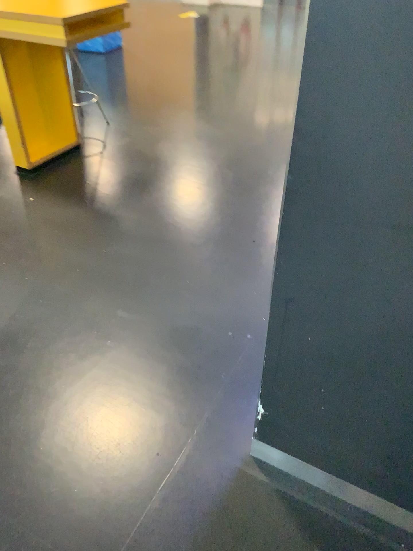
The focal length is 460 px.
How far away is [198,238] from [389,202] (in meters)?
1.53

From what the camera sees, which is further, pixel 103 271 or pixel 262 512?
pixel 103 271

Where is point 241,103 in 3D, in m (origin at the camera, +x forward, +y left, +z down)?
(3.72, -0.29, -1.35)

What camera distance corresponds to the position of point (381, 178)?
2.37ft

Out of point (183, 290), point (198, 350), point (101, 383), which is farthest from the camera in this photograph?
point (183, 290)

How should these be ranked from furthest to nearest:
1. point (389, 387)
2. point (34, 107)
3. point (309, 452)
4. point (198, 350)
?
point (34, 107) → point (198, 350) → point (309, 452) → point (389, 387)

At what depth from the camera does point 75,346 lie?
1.69 m

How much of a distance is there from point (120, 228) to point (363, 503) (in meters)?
1.60

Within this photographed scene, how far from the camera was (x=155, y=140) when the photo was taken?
10.3 feet

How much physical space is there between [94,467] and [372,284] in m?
0.96

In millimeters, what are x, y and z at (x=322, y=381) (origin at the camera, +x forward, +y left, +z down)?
(1052, -270, 256)

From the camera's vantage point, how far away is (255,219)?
7.75 ft

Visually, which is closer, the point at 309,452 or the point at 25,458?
the point at 309,452

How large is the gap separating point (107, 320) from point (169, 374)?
369mm

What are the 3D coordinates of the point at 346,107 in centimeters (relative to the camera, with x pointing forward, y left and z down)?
(69, -21, -24)

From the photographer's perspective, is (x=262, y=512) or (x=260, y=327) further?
(x=260, y=327)

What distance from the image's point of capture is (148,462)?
4.39 feet

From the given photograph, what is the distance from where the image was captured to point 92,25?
8.00 feet

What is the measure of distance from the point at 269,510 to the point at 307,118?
1027 mm

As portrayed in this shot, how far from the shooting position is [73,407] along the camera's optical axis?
4.87ft

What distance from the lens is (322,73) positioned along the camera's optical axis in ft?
2.23

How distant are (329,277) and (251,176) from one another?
1940 millimetres

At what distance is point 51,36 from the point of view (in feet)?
7.68
